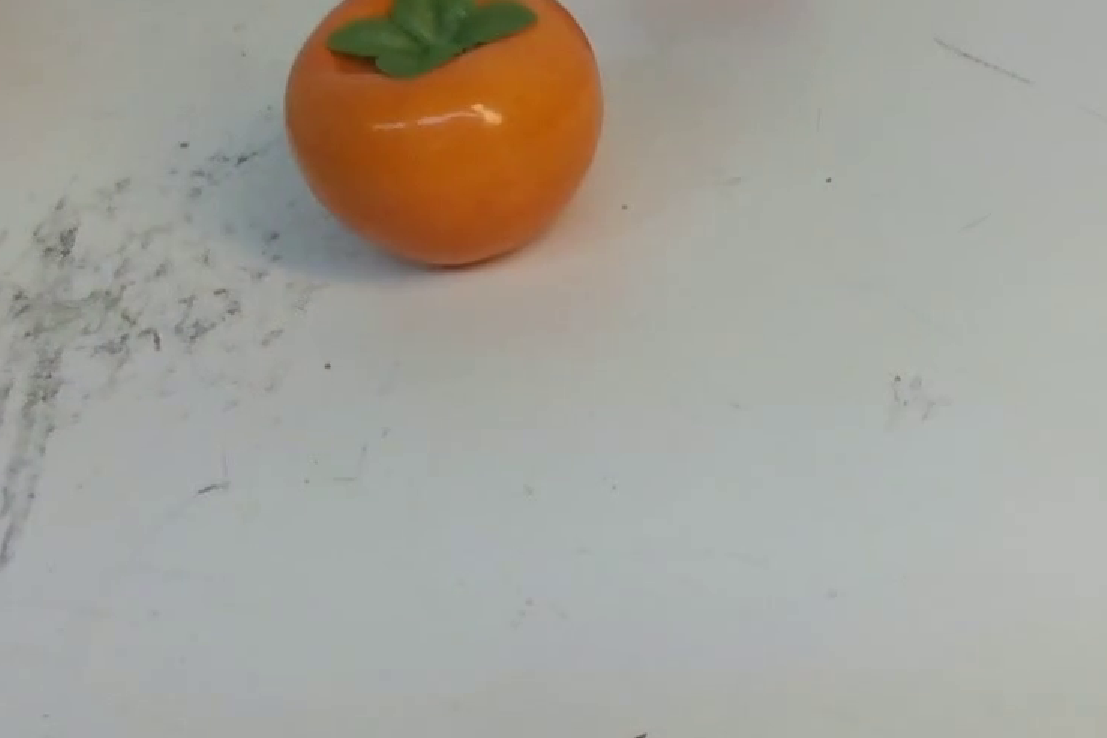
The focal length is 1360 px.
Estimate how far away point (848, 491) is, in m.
0.300
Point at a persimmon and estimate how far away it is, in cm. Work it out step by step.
Position in the image: (446, 80)
Opposite edges: (318, 25), (573, 194)
Size in pixels = √((573 − 318)² + (194 − 25)²) = 306 px
Actual size ≈ 8.2 cm
Distance from the camera = focal length × actual size / size in pixels = 1360 × 8.2 / 306 = 36.4 cm
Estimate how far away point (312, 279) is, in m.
0.376
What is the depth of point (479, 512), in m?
0.306
